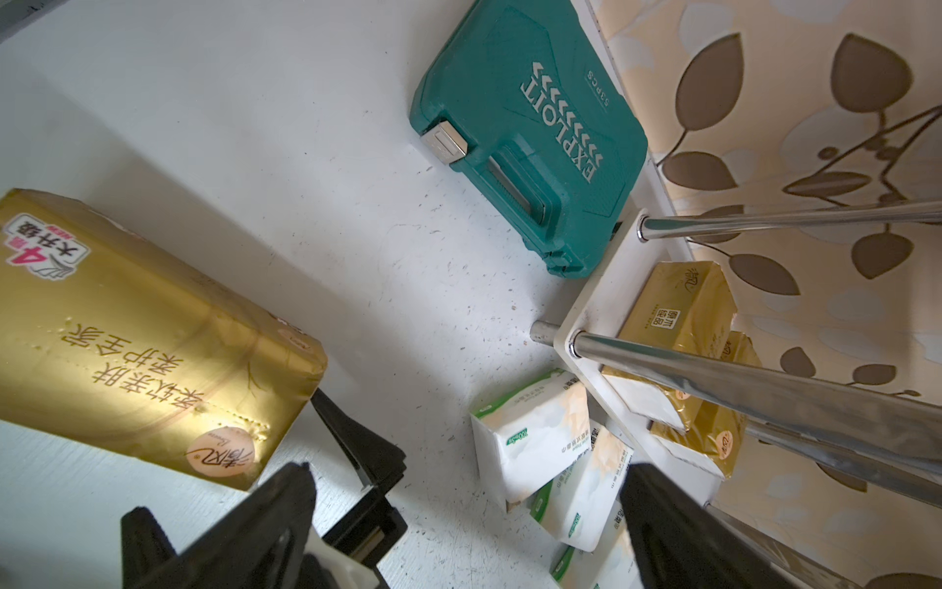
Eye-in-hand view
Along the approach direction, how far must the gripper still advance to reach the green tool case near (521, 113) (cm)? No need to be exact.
27 cm in the pointing direction.
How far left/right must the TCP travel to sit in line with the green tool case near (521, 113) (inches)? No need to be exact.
2 in right, roughly.
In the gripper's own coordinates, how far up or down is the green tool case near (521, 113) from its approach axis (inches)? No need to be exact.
Go 4 in up.
